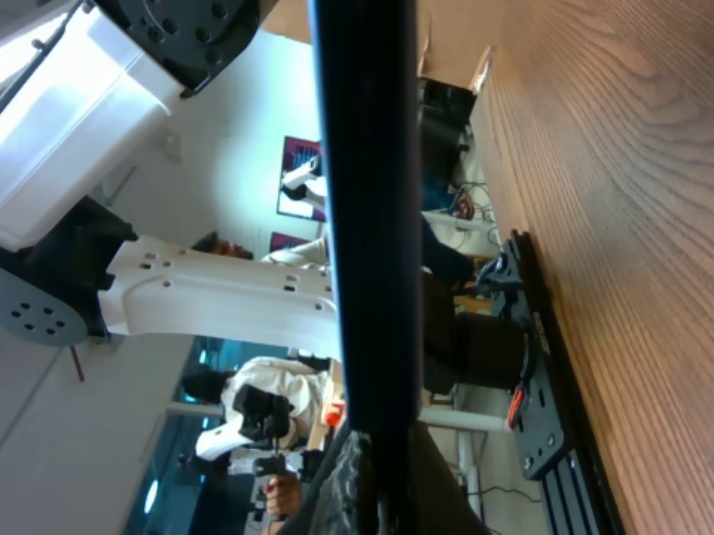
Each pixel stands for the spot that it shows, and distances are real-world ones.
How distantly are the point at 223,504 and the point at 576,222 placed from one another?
455.4cm

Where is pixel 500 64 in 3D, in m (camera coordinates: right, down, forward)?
(0.224, -0.316, 0.731)

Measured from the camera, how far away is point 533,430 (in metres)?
0.378

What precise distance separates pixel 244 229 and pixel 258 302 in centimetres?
404.5

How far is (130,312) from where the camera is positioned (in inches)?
14.13

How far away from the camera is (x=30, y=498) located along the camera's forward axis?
347.9 cm

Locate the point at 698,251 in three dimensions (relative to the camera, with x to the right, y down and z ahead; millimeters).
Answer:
(204, -9, 269)

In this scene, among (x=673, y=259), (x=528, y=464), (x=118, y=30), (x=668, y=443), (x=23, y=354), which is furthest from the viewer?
(x=23, y=354)

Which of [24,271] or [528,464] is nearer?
[24,271]

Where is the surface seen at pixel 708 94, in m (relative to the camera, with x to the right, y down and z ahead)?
(0.222, -0.109, 0.283)

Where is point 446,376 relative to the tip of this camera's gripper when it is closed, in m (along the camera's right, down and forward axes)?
(0.066, 0.055, 0.297)

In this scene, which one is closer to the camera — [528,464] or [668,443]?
[668,443]

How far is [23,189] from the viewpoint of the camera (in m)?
0.290

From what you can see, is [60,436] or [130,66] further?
[60,436]

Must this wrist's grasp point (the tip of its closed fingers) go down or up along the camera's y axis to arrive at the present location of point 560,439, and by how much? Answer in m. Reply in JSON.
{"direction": "down", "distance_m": 0.090}

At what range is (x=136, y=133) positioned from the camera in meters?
0.260

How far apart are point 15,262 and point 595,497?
40.8 cm

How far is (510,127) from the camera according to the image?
63.3cm

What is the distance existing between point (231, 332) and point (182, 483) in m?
4.581

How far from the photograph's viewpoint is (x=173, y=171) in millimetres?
4174

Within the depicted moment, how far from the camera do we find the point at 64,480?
3.686 meters

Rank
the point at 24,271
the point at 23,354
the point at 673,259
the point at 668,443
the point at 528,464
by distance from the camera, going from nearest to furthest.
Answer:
the point at 668,443 < the point at 673,259 < the point at 24,271 < the point at 528,464 < the point at 23,354

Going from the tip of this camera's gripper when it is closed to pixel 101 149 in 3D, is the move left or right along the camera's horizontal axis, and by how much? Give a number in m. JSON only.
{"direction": "left", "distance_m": 0.144}

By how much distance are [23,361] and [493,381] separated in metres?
4.068

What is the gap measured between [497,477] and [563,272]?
86.95 inches

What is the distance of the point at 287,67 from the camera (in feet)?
12.418

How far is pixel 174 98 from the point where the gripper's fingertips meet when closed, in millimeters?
212
